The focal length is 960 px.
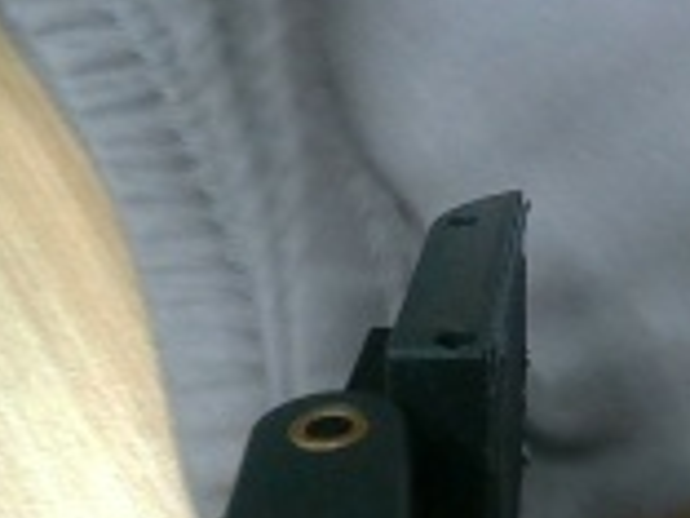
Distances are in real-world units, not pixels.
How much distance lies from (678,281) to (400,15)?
5.9 cm

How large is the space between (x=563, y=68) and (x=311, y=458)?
0.084 m

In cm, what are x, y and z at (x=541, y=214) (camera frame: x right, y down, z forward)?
(2.6, -0.6, 12.3)

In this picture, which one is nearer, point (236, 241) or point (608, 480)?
point (608, 480)

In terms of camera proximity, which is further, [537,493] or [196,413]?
[196,413]

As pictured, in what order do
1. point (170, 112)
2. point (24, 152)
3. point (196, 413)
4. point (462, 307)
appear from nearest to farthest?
point (462, 307) < point (196, 413) < point (170, 112) < point (24, 152)

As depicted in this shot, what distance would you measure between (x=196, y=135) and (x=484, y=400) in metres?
0.074

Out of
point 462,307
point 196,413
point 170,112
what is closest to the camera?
point 462,307

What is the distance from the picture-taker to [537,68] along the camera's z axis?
134 millimetres

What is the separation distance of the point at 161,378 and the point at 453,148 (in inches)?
1.87

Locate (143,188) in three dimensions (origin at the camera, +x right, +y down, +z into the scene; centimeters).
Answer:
(-2.5, -0.9, 13.4)

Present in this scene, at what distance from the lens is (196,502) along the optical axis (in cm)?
11.3

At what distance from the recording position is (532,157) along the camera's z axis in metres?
0.128

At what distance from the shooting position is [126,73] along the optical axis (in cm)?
14.3

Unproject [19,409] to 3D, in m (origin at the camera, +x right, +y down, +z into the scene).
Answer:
(-0.042, 0.020, 0.139)

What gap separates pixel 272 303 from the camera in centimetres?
12.2

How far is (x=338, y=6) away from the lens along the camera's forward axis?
0.144 m

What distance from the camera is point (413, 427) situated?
0.072 meters

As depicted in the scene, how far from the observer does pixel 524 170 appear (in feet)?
0.416

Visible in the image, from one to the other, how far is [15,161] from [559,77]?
84 millimetres

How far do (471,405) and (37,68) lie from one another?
10.8cm

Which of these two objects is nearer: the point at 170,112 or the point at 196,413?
the point at 196,413

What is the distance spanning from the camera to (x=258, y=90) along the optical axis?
0.131 meters
